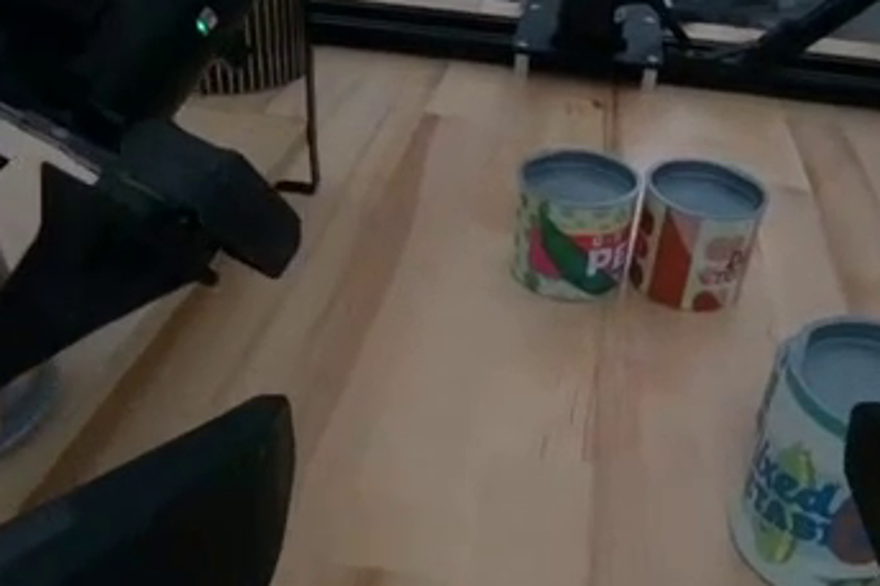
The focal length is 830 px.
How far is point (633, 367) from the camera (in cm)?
40.0
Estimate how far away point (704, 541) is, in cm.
31.9
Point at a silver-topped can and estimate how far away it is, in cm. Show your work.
Position in the image: (579, 182)
Edge pixels: (570, 297), (582, 152)
Size in pixels = sqrt((582 - 570)^2 + (297 - 152)^2) = 145 px
Real size: about 7.9 cm
Distance from the camera = focal length * real size / size in pixels = 830 * 7.9 / 145 = 45.2 cm
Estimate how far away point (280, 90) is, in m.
0.624
